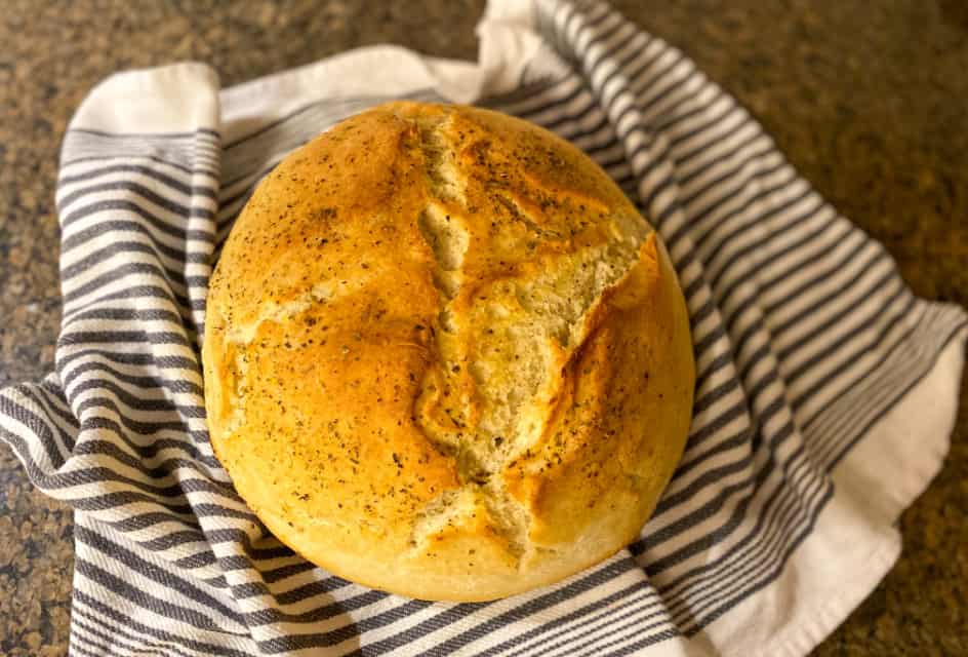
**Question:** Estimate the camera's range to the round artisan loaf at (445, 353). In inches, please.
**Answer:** about 19.9 inches

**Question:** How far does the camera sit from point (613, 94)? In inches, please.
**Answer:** about 27.0 inches

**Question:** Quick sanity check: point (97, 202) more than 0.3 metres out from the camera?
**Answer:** yes

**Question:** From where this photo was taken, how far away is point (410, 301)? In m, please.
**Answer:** about 0.503 metres

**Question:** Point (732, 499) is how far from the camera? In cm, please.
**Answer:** about 62.7 centimetres

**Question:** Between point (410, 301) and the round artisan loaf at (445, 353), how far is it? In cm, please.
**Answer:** about 2.7 centimetres

